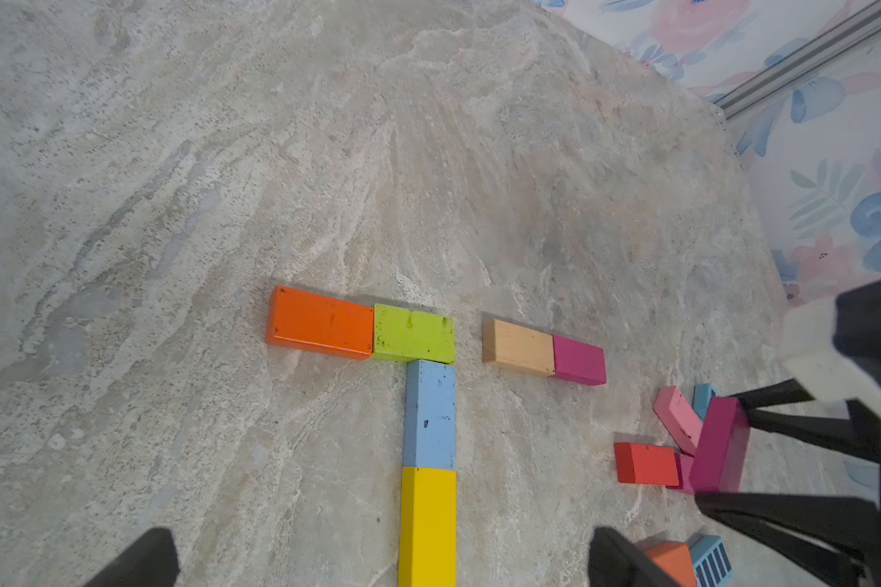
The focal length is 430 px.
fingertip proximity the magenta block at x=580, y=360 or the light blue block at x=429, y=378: light blue block
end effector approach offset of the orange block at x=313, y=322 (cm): 15.0
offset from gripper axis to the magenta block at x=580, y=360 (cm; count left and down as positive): (-15.5, 10.6)
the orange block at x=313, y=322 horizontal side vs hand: left
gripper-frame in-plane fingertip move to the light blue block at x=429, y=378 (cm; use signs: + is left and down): (-2.9, 7.6)
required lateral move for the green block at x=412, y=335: right
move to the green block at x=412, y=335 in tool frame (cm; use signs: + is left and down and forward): (-1.8, 5.5, 17.1)
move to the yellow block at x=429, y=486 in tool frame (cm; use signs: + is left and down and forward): (-2.6, 11.5, 11.5)
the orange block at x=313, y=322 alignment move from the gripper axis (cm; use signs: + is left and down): (4.0, 3.3)
